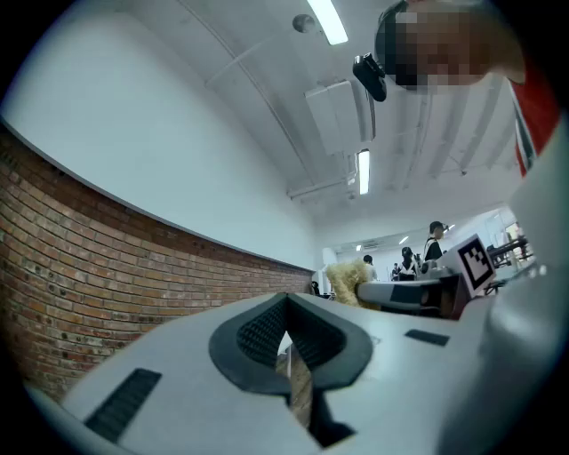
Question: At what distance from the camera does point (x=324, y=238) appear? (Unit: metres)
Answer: It's roughly 3.84 meters from the lens.

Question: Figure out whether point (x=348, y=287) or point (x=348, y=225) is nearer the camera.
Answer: Point (x=348, y=287), it seems.

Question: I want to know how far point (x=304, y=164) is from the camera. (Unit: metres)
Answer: It's roughly 2.40 meters from the lens.

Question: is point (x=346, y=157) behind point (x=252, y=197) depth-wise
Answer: yes

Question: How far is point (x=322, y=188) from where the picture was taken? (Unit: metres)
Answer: I'd estimate 2.64 meters.

